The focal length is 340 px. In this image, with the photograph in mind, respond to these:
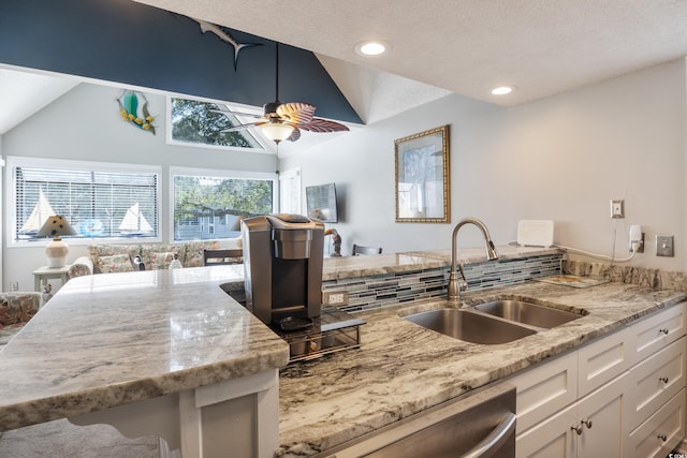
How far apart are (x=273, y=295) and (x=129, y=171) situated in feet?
17.0

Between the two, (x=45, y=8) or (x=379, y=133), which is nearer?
(x=45, y=8)

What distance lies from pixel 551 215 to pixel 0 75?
4.67m

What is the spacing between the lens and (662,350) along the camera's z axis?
1.62m

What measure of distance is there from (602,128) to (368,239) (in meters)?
2.65

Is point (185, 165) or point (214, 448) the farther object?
point (185, 165)

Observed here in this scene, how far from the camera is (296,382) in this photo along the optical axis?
809 mm

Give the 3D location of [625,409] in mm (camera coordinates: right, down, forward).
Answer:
(1149, 735, 1391)

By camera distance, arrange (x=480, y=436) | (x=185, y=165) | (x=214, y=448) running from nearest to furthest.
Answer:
1. (x=214, y=448)
2. (x=480, y=436)
3. (x=185, y=165)

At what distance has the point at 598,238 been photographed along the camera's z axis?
2139 mm

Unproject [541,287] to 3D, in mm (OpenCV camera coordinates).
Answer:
(1099, 328, 1894)

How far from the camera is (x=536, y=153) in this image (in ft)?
8.04

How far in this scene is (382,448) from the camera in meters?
0.67

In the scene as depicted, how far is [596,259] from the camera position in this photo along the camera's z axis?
216cm

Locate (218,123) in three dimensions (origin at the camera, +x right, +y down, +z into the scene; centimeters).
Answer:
(-214, -180, 584)

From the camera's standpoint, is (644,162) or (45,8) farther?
(45,8)

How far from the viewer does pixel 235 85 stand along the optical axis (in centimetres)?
341

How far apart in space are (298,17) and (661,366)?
2.27 m

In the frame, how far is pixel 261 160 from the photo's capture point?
6266 mm

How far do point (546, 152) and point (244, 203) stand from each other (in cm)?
500

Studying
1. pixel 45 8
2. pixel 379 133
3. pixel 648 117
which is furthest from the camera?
pixel 379 133

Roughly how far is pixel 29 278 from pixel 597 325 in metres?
6.05

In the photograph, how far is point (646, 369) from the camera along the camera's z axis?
4.94ft
